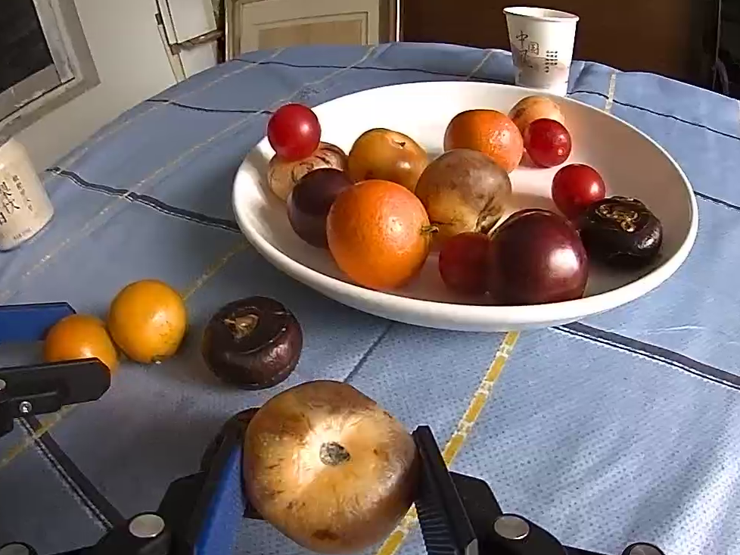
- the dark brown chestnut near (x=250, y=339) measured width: 0.04 metres
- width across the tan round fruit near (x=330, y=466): 0.04 metres
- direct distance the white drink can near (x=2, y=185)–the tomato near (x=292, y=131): 0.25 metres
